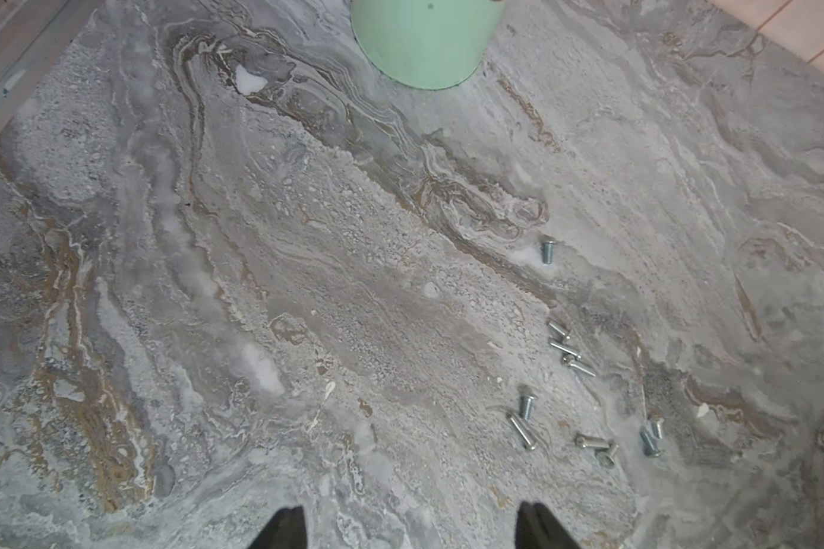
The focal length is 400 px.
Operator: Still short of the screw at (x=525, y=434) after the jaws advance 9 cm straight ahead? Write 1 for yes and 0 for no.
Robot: 1
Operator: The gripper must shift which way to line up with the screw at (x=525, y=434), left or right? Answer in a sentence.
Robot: The lateral correction needed for the screw at (x=525, y=434) is to the right.
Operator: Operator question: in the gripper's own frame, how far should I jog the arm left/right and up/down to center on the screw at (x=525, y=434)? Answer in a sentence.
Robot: In the gripper's frame, pointing the fingers straight at the screw at (x=525, y=434) calls for a shift of 7.2 cm right and 9.9 cm down.
